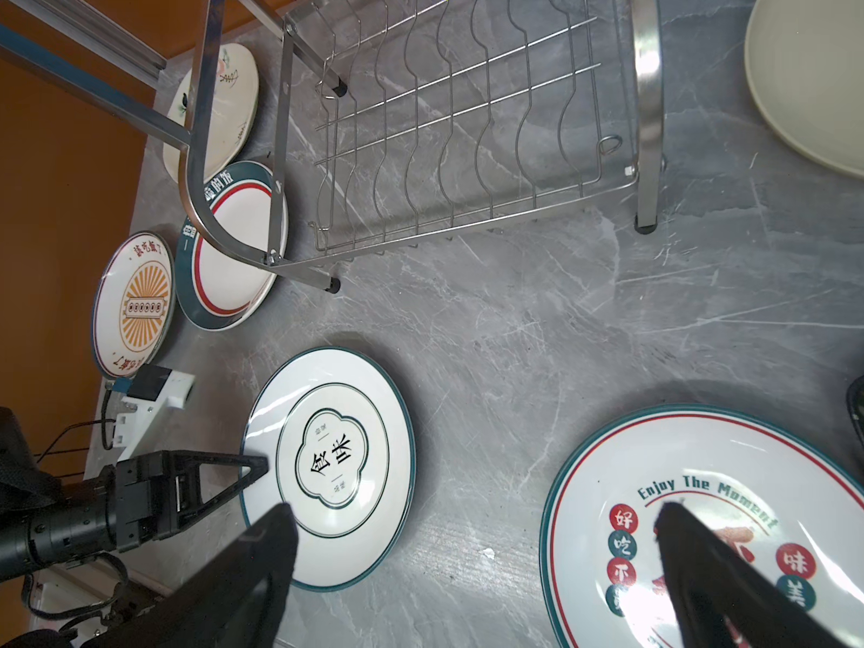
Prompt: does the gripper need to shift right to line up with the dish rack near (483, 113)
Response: Yes

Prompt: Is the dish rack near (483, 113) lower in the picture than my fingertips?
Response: No

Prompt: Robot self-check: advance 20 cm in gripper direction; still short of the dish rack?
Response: Yes

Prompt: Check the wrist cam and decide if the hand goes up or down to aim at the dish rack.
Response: up

